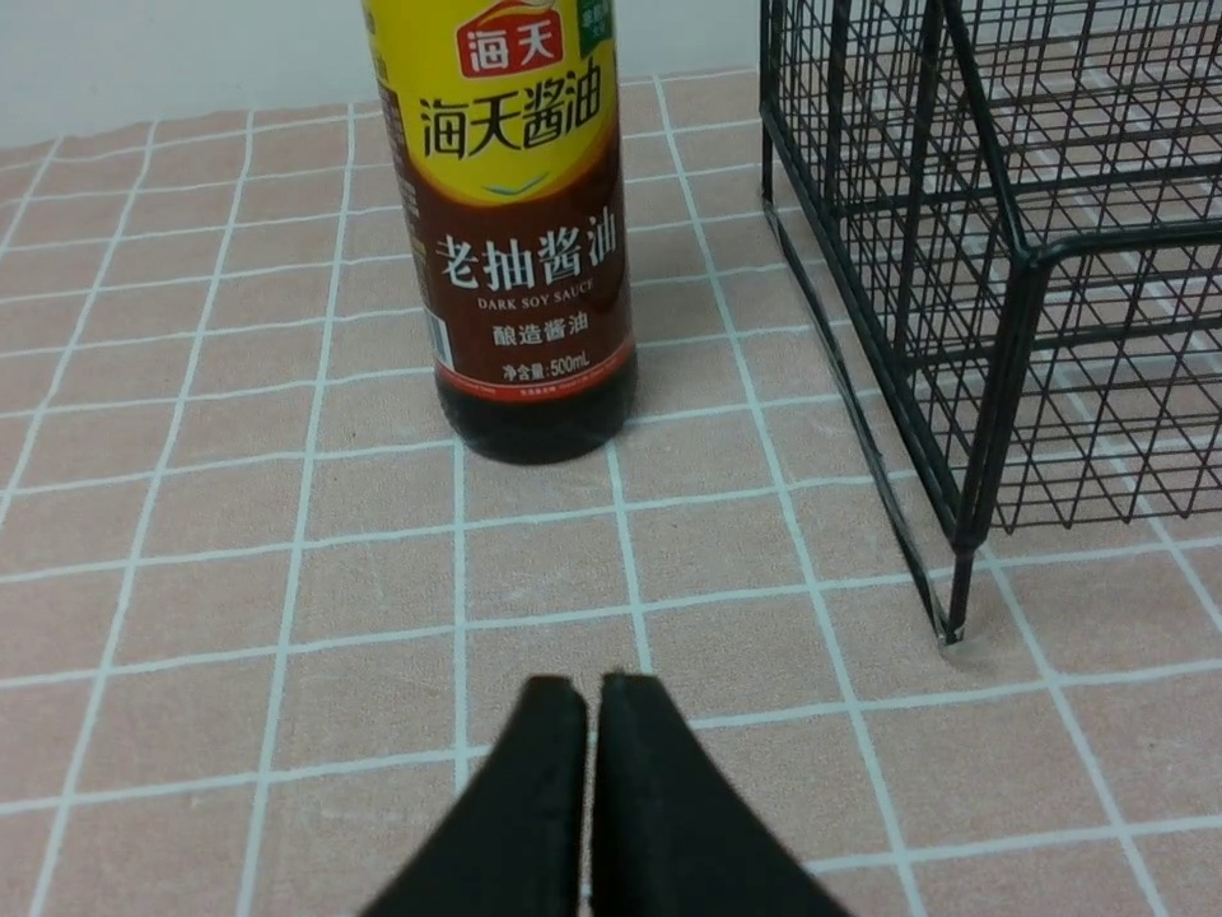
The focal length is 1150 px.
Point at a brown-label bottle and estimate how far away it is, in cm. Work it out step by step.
Pixel: (523, 256)
Edge pixels: (407, 234), (623, 220)
Span in the image = sqrt((623 - 407)^2 + (234 - 220)^2) = 216 px
Physical span ≈ 6.3 cm
Distance from the camera = focal length * physical span / span in the image = 1150 * 6.3 / 216 = 33.5 cm
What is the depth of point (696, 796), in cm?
8.9
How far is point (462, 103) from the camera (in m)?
0.29
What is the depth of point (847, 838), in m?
0.27
